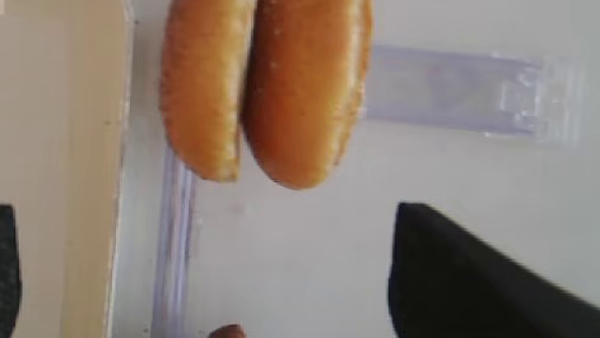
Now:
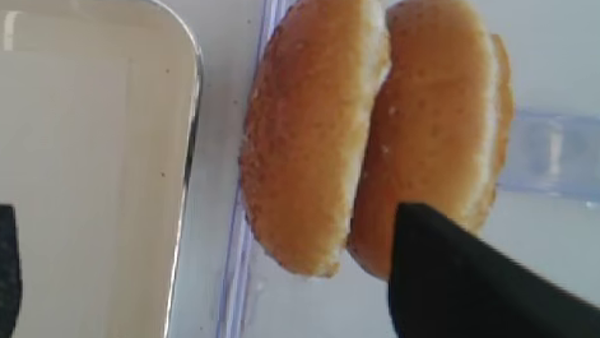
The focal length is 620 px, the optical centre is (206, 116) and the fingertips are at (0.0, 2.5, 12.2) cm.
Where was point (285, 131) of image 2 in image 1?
[181, 46]
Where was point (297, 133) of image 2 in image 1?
[188, 44]
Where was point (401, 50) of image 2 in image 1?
out of view
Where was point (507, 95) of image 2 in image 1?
[368, 11]
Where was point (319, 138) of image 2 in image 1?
[204, 46]
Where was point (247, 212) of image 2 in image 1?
[165, 129]
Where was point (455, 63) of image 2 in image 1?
out of view
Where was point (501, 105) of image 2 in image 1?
[363, 20]
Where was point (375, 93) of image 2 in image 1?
[249, 7]
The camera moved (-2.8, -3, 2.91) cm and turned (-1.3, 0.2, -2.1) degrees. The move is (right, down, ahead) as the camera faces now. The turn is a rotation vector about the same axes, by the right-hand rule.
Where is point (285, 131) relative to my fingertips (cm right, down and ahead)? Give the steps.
Same point in image 1: (181, 46)
Lens distortion: small
Without the rotation = (181, 46) rotated by (1.3, -0.2, 2.1) degrees = (182, 31)
Disparity in x = 182 - 285 = -103 px
Pixels from centre = 182 - 206 = -24 px
Depth = (focal length · move right - pixels from centre · move ahead) / disparity = (620 · (-2.8) - (-24) · 2.91) / (-103) = (-1736 - (-69.84)) / (-103) = -1666.16 / (-103) = 16.2 cm
Right of the camera = (x - centre x) · depth / focal length = (285 - 206) · 16.2 / 620 = 2.1 cm
Down from the camera = (y - centre y) · depth / focal length = (131 - 116) · 16.2 / 620 = 0.4 cm
Offset = (right, down, depth) - fingertips = (2.1, 0.4, 16.2) - (0.0, 2.5, 12.2) = (2.1, -2.1, 4.0) cm
Between the fingers? no
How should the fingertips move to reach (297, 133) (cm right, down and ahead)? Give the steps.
Same point in image 1: (188, 44)
Lens distortion: small
Without the rotation = (188, 44) rotated by (1.3, -0.2, 2.1) degrees = (189, 29)
Disparity in x = 189 - 297 = -108 px
Pixels from centre = 189 - 206 = -17 px
Depth = (focal length · move right - pixels from centre · move ahead) / disparity = (620 · (-2.8) - (-17) · 2.91) / (-108) = (-1736 - (-49.47)) / (-108) = -1686.53 / (-108) = 15.6 cm
Right of the camera = (x - centre x) · depth / focal length = (297 - 206) · 15.6 / 620 = 2.3 cm
Down from the camera = (y - centre y) · depth / focal length = (133 - 116) · 15.6 / 620 = 0.4 cm
Offset = (right, down, depth) - fingertips = (2.3, 0.4, 15.6) - (0.0, 2.5, 12.2) = (2.3, -2.1, 3.4) cm
Between the fingers? no
